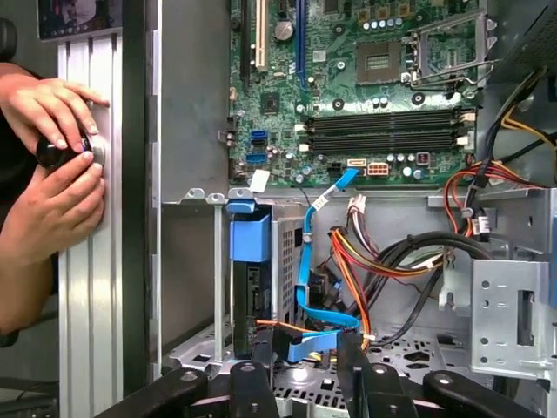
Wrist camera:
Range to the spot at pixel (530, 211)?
about 196 mm
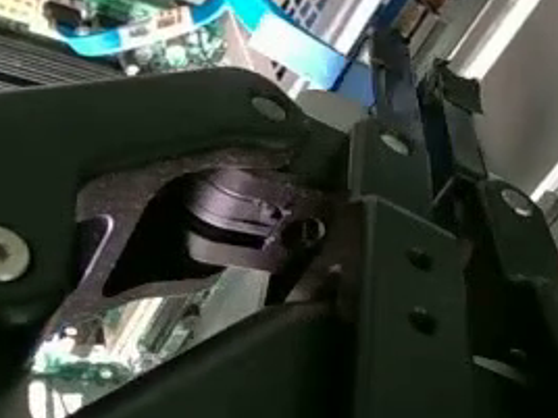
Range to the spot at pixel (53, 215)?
about 79 mm
